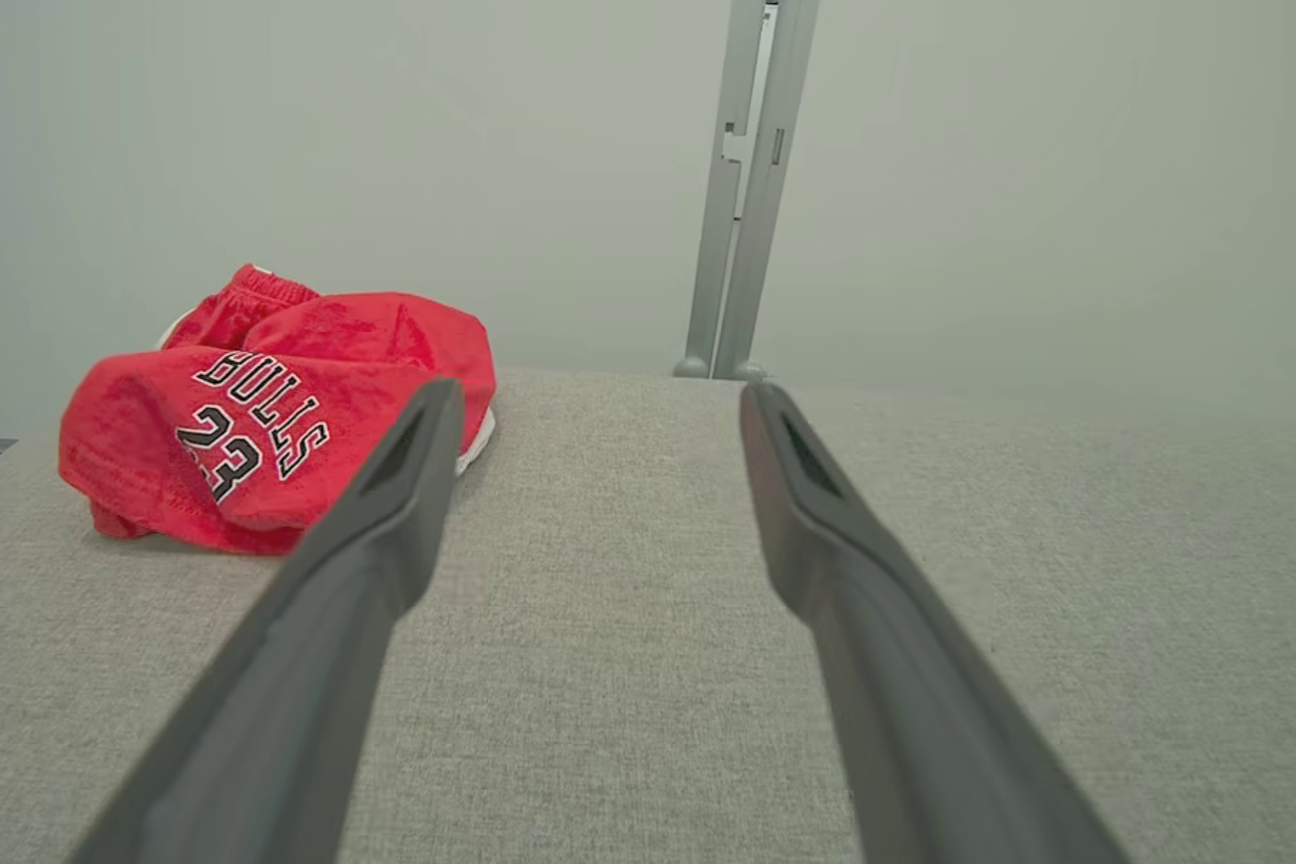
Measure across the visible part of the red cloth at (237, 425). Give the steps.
Physical size ≈ 19.2 cm
Opposite edges: (92, 511), (442, 305)
Size in pixels = √((442 − 92)² + (511 − 305)²) = 406 px
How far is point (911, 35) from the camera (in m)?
0.670
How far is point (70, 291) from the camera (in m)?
0.793
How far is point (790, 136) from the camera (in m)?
0.714
